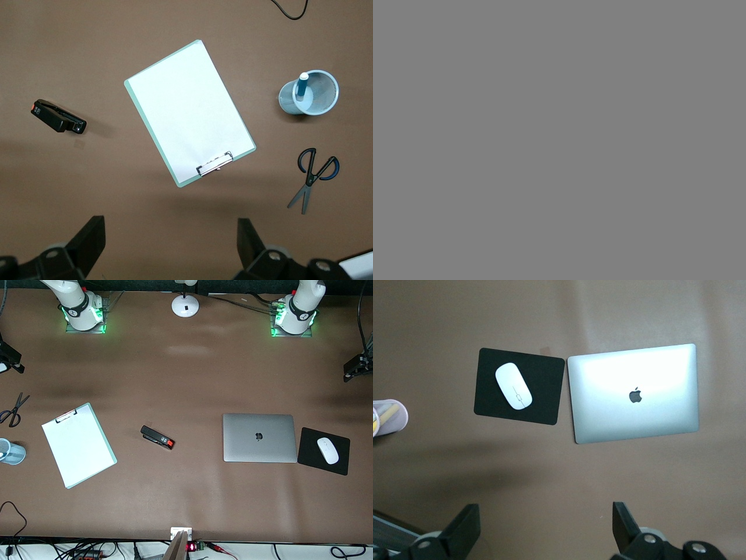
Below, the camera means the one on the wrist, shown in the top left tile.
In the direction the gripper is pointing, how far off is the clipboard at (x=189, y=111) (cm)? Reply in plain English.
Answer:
41.4 cm along the approach axis.
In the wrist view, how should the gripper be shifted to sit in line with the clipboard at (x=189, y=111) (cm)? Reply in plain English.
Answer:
That's 1.8 cm right and 8.6 cm up.
